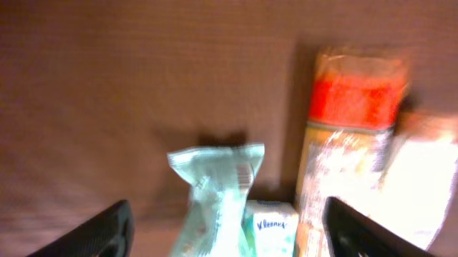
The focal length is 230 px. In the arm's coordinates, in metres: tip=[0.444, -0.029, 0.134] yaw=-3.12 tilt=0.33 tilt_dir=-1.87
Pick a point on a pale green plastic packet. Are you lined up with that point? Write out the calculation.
Pale green plastic packet: at (218, 170)
Going straight down, the gripper lands at: (215, 147)
Gap right in the image ~ 0.003 m
Gap up in the image ~ -0.017 m
Image right, in the arm's axes = (cos(yaw), sin(yaw)) = (cos(-3.12), sin(-3.12)) = (-1.000, -0.022)
Image up, in the arm's axes = (-sin(yaw), cos(yaw)) = (0.022, -1.000)
Move = gap right * image right + gap up * image up = 0.003 * (-1.000, -0.022) + (-0.017) * (0.022, -1.000) = (-0.003, 0.017) m
Goal = tip + move = (0.444, -0.029) + (-0.003, 0.017) = (0.441, -0.012) m
Distance to move = sqrt((-0.003)**2 + 0.017**2) = 0.017 m
Lined up (within 0.02 m)? 0.017 < 0.02, so yes
